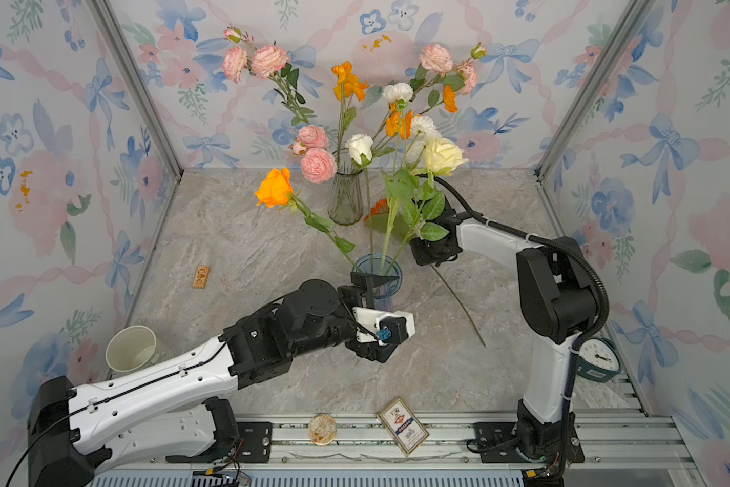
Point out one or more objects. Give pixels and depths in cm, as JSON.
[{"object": "clear grey glass vase", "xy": [345, 200], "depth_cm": 102.7}, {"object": "pink carnation stem", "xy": [318, 164], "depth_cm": 77.6}, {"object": "yellow poppy flower stem", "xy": [347, 86], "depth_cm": 86.3}, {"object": "small wooden block", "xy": [202, 272], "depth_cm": 98.7}, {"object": "aluminium rail frame", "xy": [461, 455], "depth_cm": 74.6}, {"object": "framed card", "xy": [399, 419], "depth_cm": 77.0}]
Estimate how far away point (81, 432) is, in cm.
40.9
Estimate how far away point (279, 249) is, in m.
1.048
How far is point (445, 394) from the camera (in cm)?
82.1
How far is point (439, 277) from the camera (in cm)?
99.4
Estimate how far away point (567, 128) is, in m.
1.112
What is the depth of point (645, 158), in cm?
85.8
